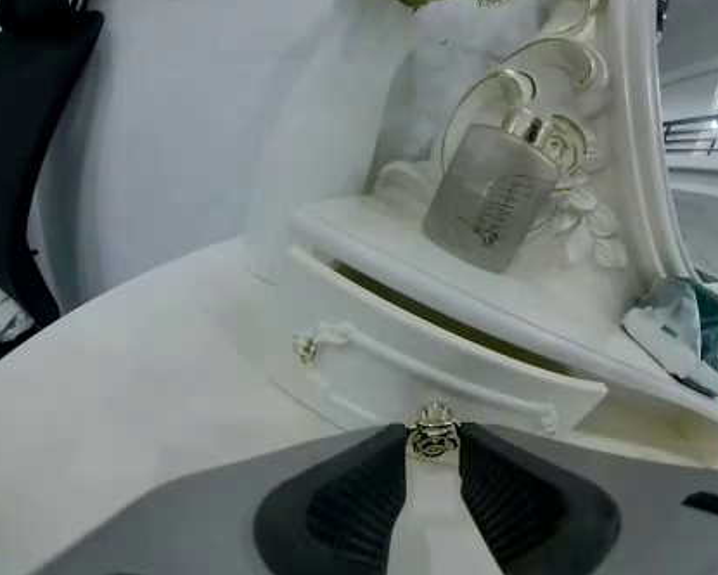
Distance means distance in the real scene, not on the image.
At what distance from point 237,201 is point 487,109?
265mm

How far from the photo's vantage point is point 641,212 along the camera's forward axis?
14.0 cm

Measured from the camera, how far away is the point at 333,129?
0.587 feet

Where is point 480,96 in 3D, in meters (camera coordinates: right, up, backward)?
(0.086, 0.153, -0.164)

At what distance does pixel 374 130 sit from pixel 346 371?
0.600 feet

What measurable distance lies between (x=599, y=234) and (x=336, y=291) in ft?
0.79

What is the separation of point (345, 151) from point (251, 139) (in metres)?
0.13

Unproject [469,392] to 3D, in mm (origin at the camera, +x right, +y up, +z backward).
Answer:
(46, -46, -100)

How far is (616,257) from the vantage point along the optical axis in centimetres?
17.1

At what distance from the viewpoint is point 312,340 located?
0.12m

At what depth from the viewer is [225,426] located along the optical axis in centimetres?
12.2

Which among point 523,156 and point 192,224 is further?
point 192,224

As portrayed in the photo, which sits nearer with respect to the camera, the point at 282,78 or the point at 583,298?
the point at 583,298

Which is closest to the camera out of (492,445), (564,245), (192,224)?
(492,445)

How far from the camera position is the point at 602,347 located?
0.10 m

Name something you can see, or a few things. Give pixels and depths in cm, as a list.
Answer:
- small drawer (448, 374): 10.2 cm
- perfume bottle (487, 194): 12.7 cm

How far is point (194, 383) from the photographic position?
0.444 feet

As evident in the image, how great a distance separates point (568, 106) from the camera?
0.14m
